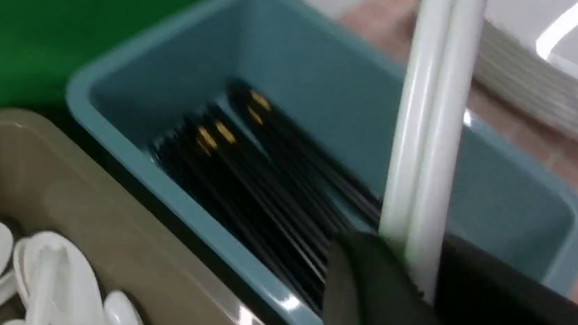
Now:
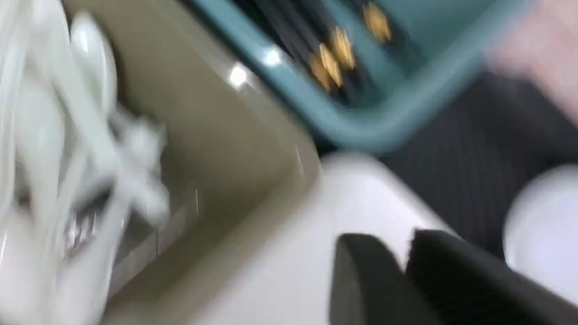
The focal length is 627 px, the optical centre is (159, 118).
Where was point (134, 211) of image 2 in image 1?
out of view
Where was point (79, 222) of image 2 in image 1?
out of view
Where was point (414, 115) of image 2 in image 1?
out of view
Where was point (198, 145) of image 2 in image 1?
out of view
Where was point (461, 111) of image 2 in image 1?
out of view
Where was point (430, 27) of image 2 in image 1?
hidden
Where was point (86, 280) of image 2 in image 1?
out of view
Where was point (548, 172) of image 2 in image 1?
out of view
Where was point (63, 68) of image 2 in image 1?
out of view
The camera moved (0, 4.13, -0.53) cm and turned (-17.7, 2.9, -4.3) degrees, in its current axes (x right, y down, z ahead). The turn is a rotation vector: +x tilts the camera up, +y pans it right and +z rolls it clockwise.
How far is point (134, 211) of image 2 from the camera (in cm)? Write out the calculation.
In image 1: out of view, so can't triangulate
Depth by eye ≈ 37.8 cm
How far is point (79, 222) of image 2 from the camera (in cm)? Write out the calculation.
In image 1: out of view, so can't triangulate
Depth by eye ≈ 36.7 cm
